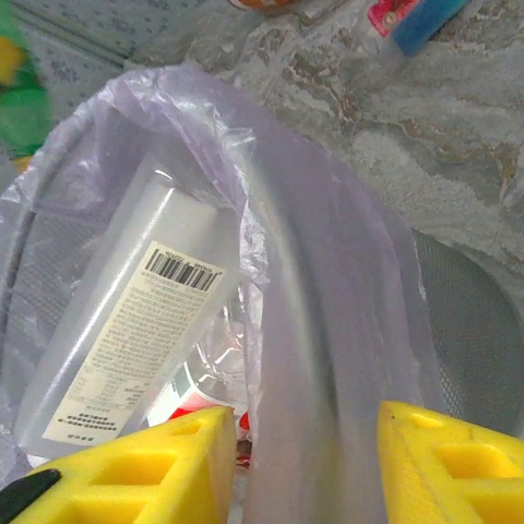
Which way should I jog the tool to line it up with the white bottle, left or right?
left
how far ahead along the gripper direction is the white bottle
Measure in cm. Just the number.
8.4
